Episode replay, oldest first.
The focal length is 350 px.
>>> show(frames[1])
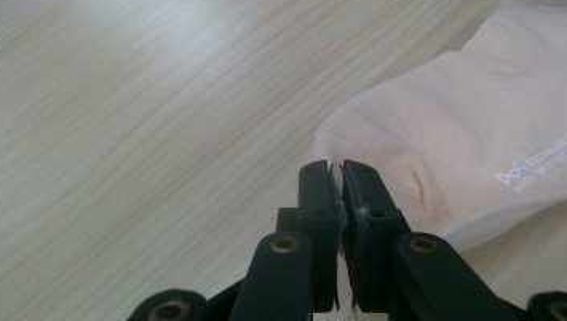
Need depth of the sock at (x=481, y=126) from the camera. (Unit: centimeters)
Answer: 16.1 cm.
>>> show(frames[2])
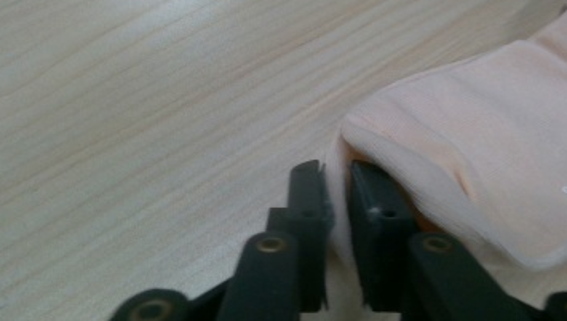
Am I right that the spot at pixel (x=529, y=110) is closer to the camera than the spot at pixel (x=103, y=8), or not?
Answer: yep
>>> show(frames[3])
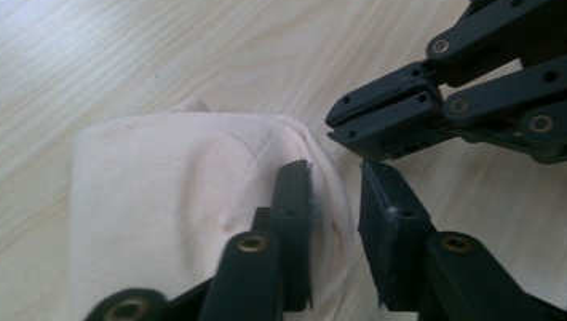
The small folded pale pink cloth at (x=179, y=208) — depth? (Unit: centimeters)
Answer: Approximately 9.0 cm.
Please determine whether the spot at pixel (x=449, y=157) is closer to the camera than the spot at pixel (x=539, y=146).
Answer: nope
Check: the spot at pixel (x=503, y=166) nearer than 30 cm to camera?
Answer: yep
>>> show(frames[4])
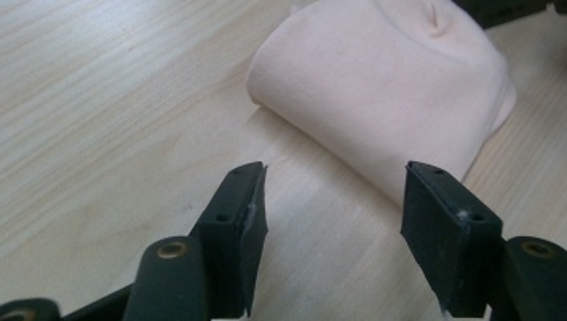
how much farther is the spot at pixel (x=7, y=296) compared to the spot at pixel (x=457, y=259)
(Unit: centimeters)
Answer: I'd say 4.7 cm.
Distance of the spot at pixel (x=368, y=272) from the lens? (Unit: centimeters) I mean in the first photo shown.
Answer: Looks like 7.9 cm.
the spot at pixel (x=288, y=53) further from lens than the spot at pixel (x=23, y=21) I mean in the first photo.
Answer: nope
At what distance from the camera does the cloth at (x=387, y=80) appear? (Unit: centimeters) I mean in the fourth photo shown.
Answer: Roughly 9.9 cm from the viewpoint.
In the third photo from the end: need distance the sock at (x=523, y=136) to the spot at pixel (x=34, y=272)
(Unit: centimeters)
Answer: 15.5 cm or so.
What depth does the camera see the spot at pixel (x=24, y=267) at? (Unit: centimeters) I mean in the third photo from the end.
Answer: Roughly 10.5 cm from the viewpoint.
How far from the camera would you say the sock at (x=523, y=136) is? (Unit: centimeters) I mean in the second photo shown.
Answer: I'd say 10.6 cm.
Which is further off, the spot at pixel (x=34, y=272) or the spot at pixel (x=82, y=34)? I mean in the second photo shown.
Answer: the spot at pixel (x=82, y=34)
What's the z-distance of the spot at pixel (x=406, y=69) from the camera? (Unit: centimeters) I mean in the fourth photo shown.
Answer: 9.9 cm.
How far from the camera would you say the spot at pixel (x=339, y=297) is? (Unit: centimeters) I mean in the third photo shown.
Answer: Around 12.6 cm.
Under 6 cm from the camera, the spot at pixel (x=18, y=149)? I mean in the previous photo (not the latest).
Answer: nope
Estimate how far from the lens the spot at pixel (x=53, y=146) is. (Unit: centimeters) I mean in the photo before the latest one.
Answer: 15.4 cm, roughly.
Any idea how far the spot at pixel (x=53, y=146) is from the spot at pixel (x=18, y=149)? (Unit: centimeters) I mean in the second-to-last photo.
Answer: Around 1.4 cm, point to point.
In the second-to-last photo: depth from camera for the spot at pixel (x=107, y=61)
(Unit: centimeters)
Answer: Approximately 17.5 cm.
